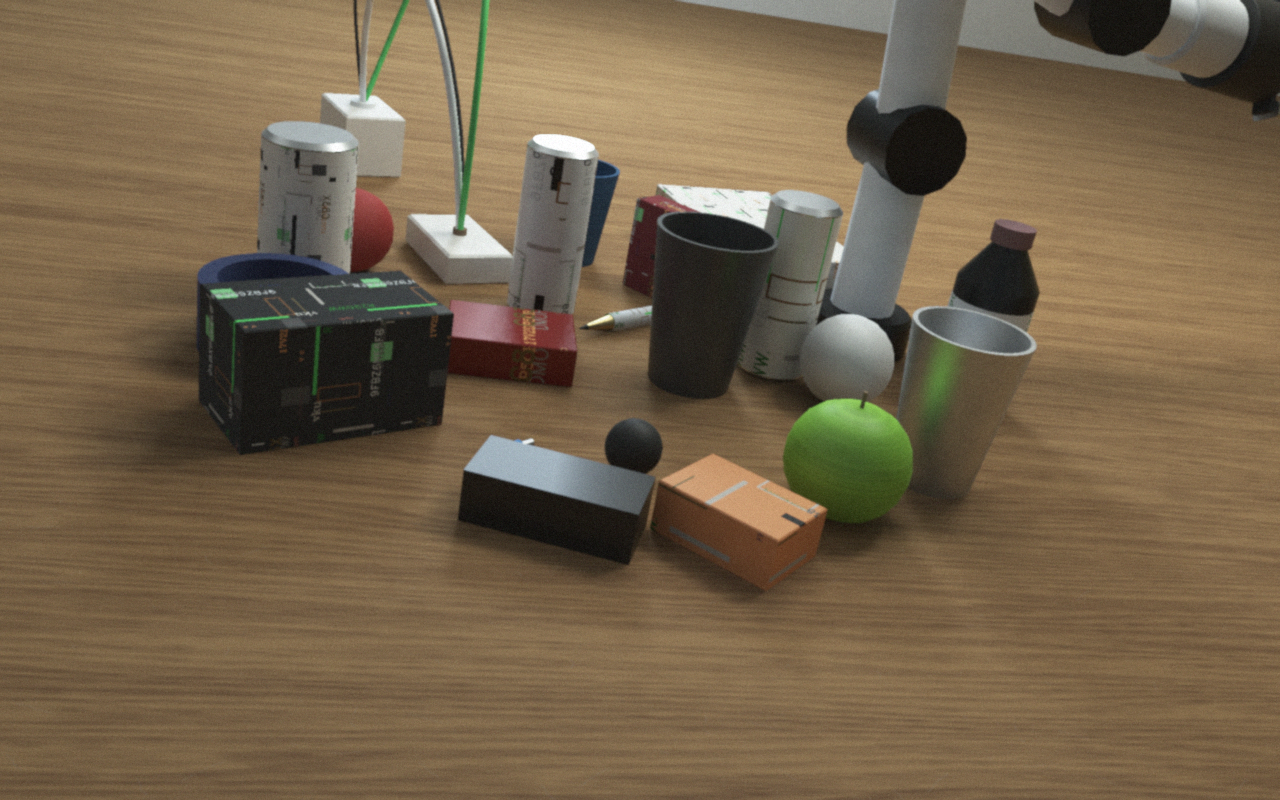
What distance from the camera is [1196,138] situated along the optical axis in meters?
2.40

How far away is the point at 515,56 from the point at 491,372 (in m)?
1.25

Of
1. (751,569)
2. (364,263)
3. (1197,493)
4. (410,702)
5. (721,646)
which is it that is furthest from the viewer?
(364,263)

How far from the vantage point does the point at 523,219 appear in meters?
0.90

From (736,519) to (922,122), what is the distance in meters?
0.39

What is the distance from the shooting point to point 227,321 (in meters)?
0.66

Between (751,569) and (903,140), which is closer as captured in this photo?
(751,569)

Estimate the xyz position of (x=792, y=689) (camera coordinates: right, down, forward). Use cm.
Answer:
(7.1, 13.5, 56.2)

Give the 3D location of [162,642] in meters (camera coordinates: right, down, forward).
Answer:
(-0.205, 0.104, 0.518)

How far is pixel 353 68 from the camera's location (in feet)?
5.41

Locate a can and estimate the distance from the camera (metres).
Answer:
(307, 191), 0.828 metres

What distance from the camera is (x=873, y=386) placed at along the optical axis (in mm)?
842

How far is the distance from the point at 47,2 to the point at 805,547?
154.3 cm

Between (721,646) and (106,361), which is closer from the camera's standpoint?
(721,646)

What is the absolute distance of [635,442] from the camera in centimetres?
70.3

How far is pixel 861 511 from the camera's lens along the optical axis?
0.69 metres

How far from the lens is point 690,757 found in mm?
508

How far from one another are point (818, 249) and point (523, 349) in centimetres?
22.0
